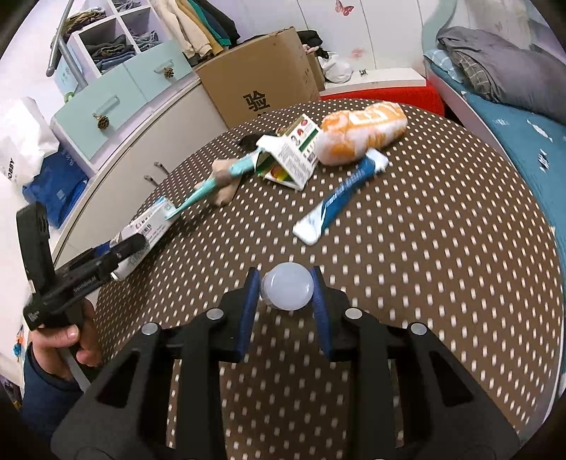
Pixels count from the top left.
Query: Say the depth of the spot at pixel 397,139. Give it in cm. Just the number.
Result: 20.6
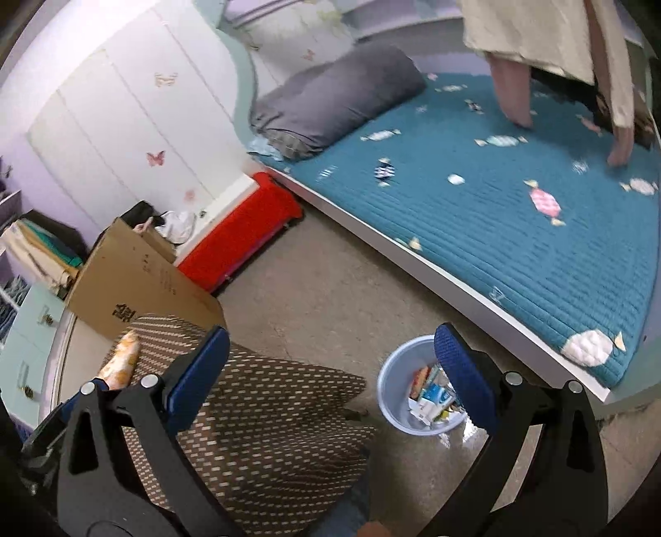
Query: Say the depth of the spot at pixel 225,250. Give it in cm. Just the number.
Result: 140.8
